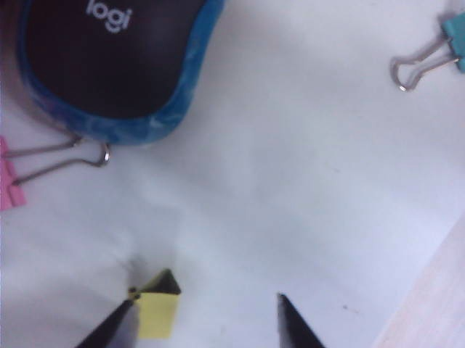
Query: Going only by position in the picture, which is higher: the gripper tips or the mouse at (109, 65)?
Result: the mouse at (109, 65)
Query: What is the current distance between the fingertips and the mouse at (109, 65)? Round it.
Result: 0.07 m
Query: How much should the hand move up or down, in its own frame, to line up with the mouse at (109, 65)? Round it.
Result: 0.06 m up
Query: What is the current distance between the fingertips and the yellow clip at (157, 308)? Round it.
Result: 0.02 m
